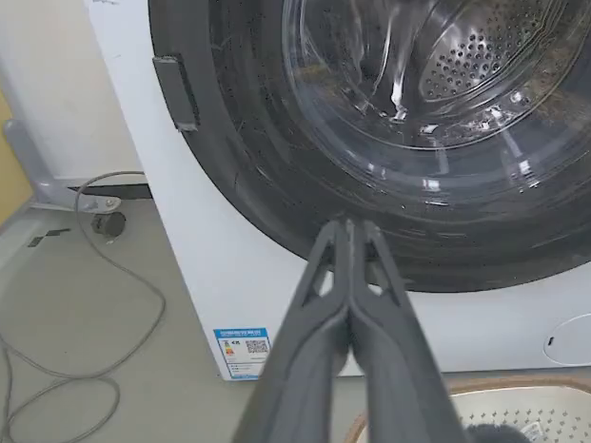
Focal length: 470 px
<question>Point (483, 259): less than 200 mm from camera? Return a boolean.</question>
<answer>false</answer>
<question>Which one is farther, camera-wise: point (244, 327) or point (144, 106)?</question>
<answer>point (244, 327)</answer>
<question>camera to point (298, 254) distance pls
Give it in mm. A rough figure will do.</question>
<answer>473</answer>
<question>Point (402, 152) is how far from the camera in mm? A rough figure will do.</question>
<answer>466</answer>
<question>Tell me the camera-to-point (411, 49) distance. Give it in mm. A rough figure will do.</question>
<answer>416</answer>
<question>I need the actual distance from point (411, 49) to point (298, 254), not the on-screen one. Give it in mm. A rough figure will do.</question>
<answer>226</answer>
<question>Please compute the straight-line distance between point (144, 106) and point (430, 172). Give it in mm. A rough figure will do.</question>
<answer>279</answer>
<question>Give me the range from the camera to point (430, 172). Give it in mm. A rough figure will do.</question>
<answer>467</answer>
